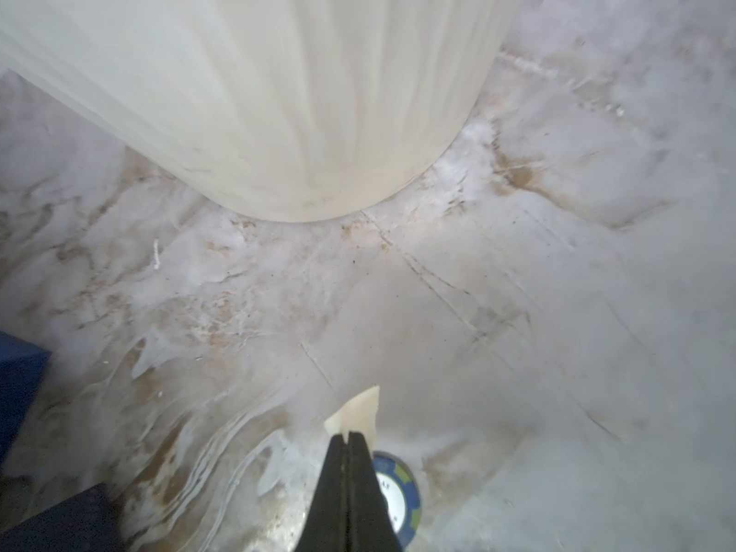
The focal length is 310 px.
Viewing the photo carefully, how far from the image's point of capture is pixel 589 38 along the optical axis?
7.36 inches

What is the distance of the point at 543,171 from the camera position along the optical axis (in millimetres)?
173

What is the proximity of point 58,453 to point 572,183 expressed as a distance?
311 mm

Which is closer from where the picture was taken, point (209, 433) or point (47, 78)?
point (47, 78)

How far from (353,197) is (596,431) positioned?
151 mm

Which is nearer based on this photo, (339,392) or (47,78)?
(47,78)

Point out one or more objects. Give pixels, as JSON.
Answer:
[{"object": "poker chip", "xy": [394, 497]}, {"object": "small off-white receipt scrap", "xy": [359, 408]}]

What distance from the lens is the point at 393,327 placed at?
162 mm

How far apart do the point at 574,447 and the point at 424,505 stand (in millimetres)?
72

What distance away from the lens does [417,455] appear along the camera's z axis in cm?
15.0

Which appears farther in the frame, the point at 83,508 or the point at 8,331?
the point at 8,331

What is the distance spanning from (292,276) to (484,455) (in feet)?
0.414

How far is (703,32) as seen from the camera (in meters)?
0.183

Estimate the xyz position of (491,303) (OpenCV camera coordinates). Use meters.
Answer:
(0.062, 0.013, 0.162)

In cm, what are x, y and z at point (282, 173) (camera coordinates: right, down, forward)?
(-3.3, -3.7, 11.6)

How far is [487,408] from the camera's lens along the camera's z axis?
152 mm

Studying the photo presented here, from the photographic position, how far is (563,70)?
0.604 ft

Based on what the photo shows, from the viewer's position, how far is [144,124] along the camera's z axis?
0.294 feet
